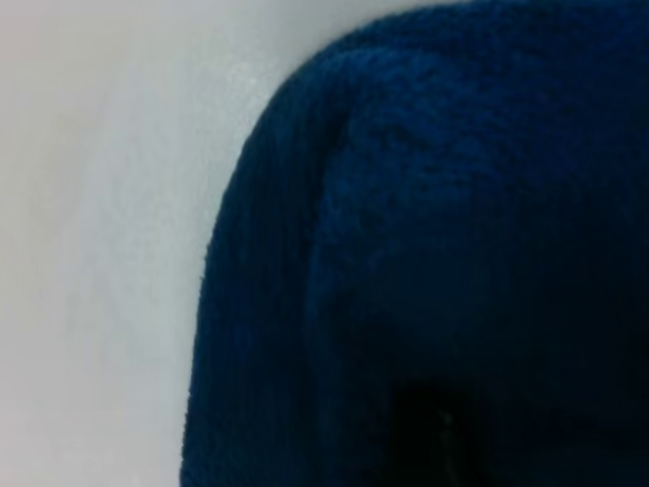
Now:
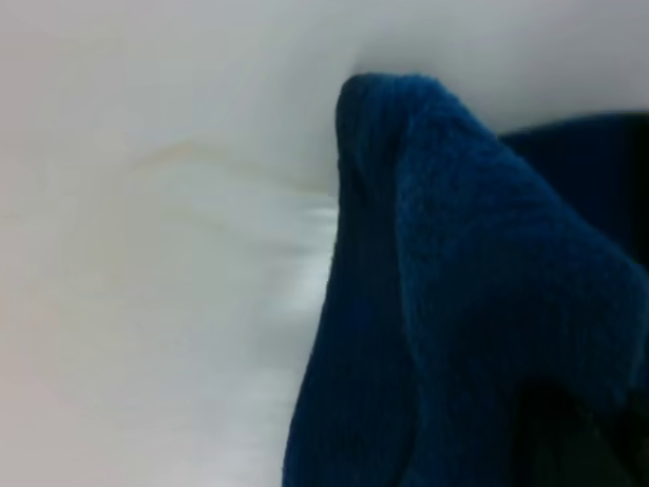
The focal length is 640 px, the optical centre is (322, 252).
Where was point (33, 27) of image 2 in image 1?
out of view
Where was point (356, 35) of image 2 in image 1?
out of view
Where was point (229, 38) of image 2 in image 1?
out of view
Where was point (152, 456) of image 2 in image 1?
out of view
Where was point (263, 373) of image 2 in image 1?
out of view
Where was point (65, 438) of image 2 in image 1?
out of view
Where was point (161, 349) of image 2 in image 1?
out of view
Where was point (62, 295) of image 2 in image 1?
out of view
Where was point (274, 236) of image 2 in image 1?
out of view
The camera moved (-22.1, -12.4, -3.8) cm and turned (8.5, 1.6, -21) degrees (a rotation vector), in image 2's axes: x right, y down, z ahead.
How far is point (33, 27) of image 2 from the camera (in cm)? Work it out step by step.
In image 1: out of view, so can't triangulate
Depth by eye ≈ 14.4 cm
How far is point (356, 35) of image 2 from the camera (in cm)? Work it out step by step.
In image 1: out of view, so can't triangulate
Depth by eye ≈ 14.3 cm
